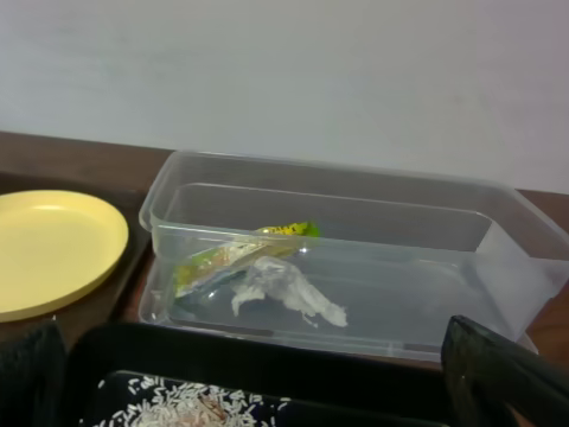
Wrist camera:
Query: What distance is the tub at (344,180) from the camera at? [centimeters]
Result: Roughly 36.4 centimeters.
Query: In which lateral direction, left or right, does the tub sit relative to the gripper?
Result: Pretty sure it's right.
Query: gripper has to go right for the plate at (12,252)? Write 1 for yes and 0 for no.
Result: 0
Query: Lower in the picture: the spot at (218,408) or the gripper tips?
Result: The spot at (218,408) is lower in the picture.
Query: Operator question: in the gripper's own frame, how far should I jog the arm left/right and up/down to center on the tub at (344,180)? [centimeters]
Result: The in-plane displacement from the gripper axis to the tub at (344,180) amounts to 9.2 centimeters to the right and 5.3 centimeters down.
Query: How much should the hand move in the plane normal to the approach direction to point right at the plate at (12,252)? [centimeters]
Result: Move 22.1 centimeters to the left and 11.2 centimeters down.
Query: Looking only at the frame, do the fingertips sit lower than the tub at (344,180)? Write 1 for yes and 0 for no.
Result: 1.
